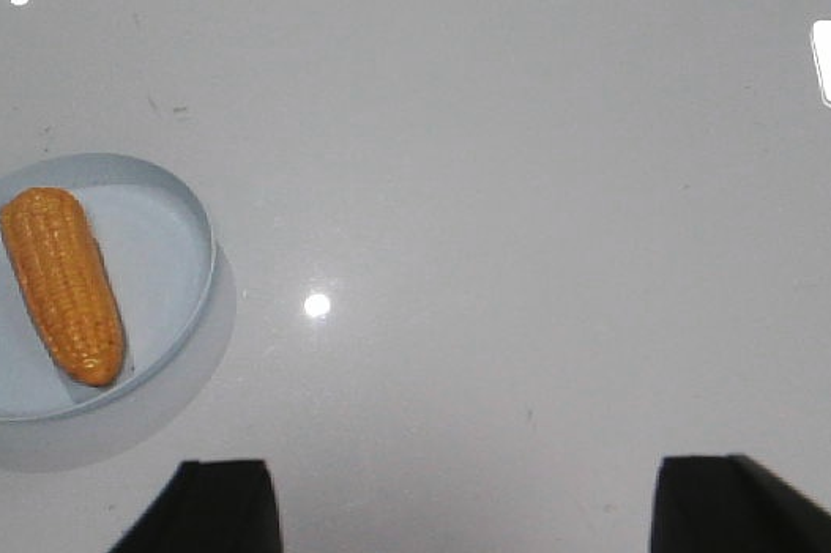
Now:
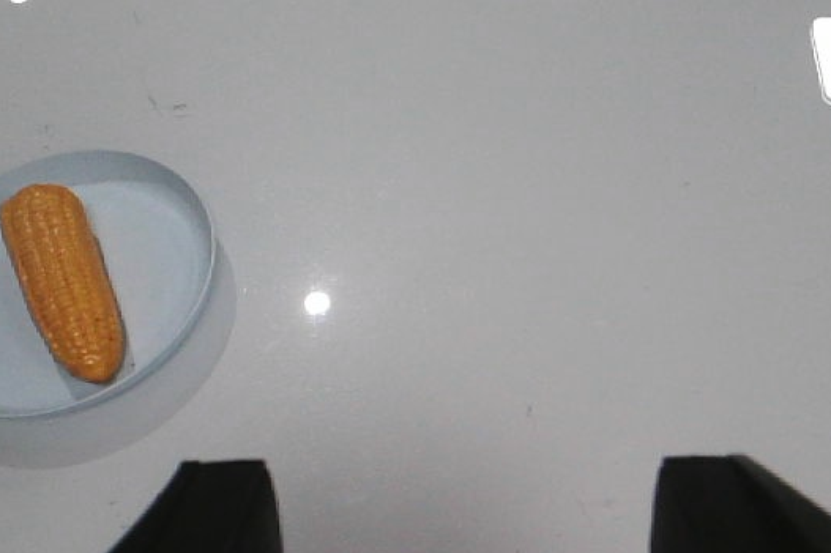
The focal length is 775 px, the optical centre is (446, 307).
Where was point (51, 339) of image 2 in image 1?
[51, 343]
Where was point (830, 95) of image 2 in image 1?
[830, 97]
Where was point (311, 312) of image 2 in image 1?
[311, 315]
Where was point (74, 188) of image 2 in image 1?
[74, 191]
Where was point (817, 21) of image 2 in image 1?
[817, 23]
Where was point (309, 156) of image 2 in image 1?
[309, 159]
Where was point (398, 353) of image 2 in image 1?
[397, 356]
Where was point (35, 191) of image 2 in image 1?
[35, 194]
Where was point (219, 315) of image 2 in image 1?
[219, 318]
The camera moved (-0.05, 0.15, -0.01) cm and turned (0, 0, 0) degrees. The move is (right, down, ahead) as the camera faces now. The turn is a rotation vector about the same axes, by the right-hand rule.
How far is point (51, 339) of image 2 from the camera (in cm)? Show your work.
Match in image 1: (51, 343)
Lens distortion: small
Without the rotation = (51, 343) rotated by (0, 0, 0) degrees = (51, 343)
Disparity in y = 343 - 339 = 4 px, too small to triangulate
Depth ~ 41.3 cm
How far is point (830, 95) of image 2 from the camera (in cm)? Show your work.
Match in image 1: (830, 97)
Lens distortion: small
Without the rotation = (830, 97) rotated by (0, 0, 0) degrees = (830, 97)
Disparity in y = 97 - 95 = 2 px, too small to triangulate
Depth ~ 51.8 cm
